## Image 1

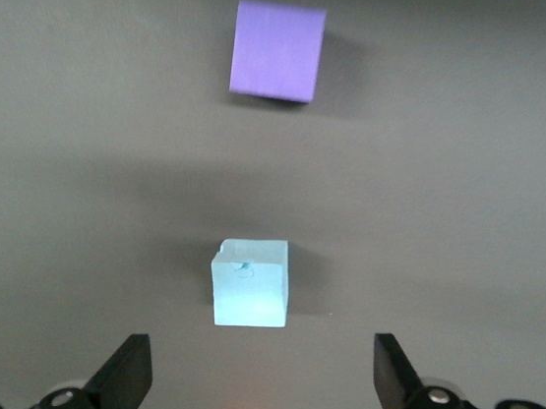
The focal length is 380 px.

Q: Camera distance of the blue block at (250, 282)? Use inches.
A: 12 inches
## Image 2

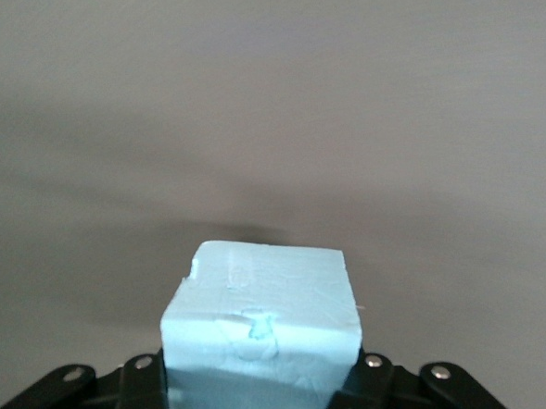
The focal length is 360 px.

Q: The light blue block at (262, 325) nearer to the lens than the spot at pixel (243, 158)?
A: Yes
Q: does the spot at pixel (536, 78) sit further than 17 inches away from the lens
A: No
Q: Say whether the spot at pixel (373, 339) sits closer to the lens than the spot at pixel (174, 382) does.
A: No
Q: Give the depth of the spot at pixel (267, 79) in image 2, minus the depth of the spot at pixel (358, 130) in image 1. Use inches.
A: -6 inches
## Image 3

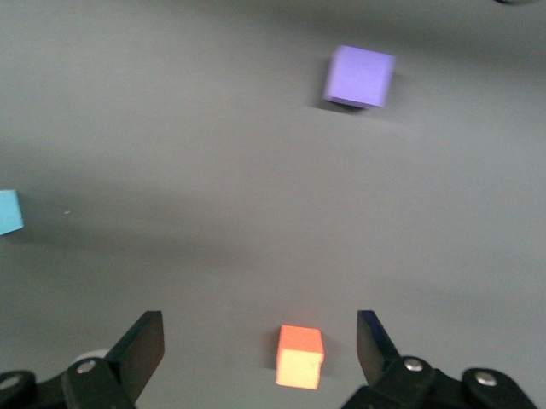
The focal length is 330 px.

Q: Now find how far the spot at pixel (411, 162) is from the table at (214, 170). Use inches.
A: 11 inches
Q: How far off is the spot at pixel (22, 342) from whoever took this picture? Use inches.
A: 22 inches
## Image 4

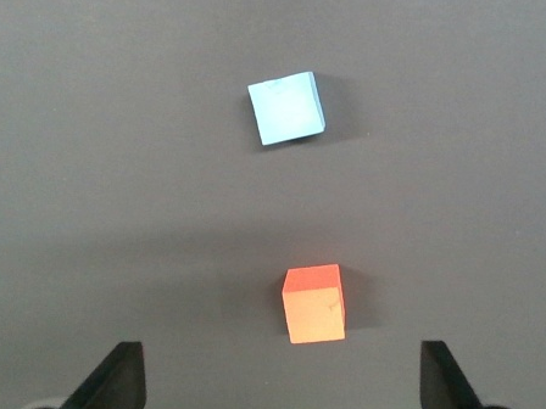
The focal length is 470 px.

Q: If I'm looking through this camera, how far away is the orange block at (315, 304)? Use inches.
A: 20 inches
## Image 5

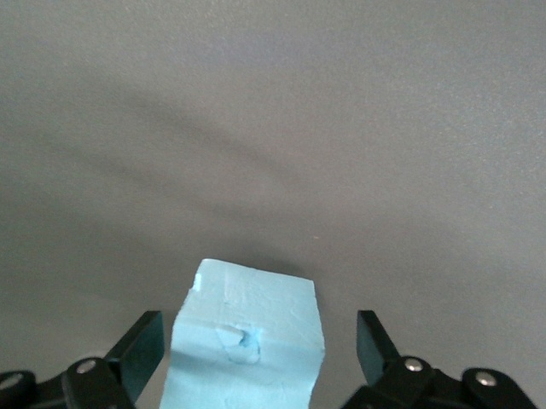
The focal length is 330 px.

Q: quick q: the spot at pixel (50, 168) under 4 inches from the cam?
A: No
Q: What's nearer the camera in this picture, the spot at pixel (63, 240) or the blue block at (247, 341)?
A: The blue block at (247, 341)
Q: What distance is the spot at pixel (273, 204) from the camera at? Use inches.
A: 7 inches
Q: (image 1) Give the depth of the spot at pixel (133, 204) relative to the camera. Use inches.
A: 15 inches
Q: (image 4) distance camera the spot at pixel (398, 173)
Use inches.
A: 20 inches
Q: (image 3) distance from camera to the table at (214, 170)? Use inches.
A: 19 inches
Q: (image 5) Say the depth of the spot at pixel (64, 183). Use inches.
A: 6 inches
